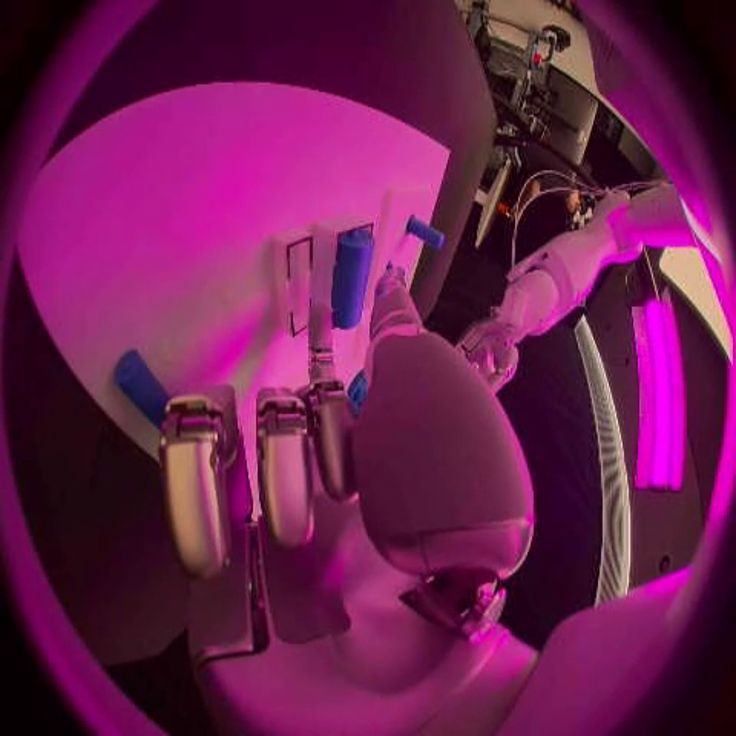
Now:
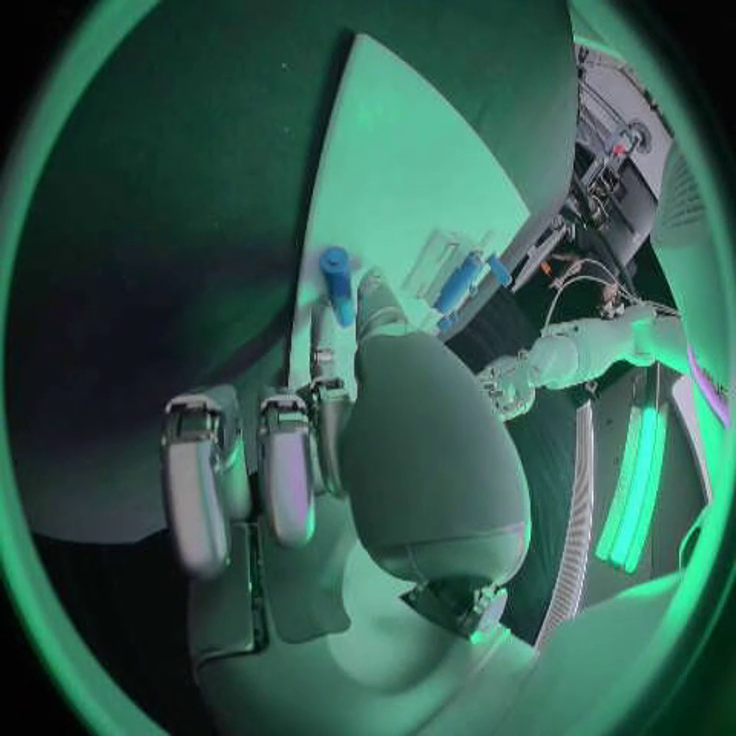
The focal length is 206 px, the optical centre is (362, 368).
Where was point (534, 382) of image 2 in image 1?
[513, 339]
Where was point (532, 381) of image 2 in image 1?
[511, 338]
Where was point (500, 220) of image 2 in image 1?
[399, 171]
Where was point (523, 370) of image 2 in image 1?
[498, 331]
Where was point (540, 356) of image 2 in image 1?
[512, 308]
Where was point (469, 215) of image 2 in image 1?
[329, 187]
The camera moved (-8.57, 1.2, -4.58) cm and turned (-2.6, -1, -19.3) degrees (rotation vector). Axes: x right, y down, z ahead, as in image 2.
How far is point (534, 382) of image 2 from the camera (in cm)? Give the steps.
In image 1: (513, 339)
Lens distortion: too large to triangulate
Estimated depth: about 32.7 cm
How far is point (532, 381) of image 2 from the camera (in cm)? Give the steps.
In image 1: (511, 338)
Lens distortion: too large to triangulate
Estimated depth: about 32.8 cm
